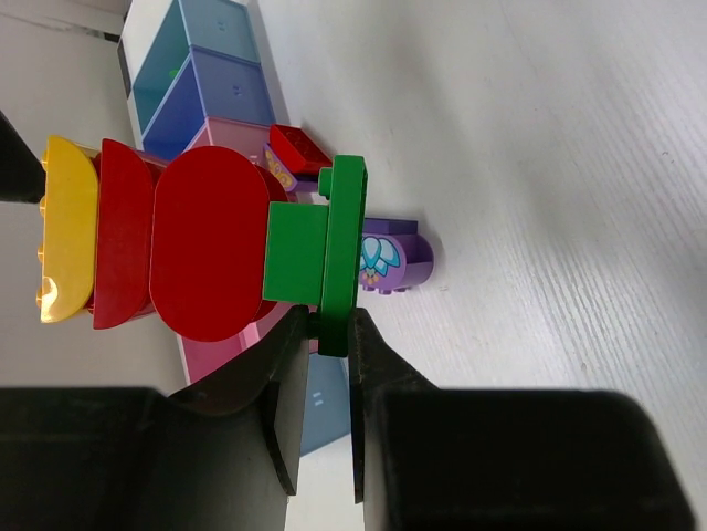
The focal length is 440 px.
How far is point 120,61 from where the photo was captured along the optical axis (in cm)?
79.0

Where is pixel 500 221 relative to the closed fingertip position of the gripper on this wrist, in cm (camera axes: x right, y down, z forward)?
(10.2, -4.6, 12.0)

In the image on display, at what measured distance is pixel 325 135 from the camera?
38.3 cm

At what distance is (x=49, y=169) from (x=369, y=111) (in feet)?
0.818

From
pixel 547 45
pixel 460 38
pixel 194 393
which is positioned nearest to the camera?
pixel 194 393

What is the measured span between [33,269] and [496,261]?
0.619 m

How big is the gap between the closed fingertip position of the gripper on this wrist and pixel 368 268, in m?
0.166

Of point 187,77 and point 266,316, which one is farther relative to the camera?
point 187,77

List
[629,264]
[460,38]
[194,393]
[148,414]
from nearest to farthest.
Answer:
[148,414] → [194,393] → [629,264] → [460,38]

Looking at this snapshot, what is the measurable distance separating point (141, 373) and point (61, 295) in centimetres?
54.7

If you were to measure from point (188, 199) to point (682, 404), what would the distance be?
0.791 ft

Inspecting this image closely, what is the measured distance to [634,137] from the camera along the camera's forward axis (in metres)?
0.214

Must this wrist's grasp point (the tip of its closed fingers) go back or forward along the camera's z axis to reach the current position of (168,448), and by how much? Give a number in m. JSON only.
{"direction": "back", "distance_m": 0.105}

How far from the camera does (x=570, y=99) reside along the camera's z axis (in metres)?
0.234

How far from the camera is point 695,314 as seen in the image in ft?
0.662

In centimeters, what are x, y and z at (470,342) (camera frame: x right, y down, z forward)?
(8.4, 4.9, 29.1)

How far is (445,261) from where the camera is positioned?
0.301 m

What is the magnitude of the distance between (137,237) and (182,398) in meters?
0.086

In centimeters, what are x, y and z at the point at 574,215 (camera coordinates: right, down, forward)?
(12.6, -3.0, 23.7)

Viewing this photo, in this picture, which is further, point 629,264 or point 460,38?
point 460,38

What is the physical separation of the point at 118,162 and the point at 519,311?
22.7 cm

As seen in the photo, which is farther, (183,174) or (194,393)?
(183,174)

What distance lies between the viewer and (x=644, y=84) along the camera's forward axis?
20.9cm

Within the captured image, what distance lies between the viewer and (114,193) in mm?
142

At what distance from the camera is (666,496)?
1.15 inches

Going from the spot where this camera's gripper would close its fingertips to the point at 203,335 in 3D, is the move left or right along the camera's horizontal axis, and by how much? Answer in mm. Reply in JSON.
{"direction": "left", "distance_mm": 41}

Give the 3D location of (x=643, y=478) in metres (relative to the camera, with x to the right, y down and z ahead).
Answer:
(0.021, 0.014, 0.030)
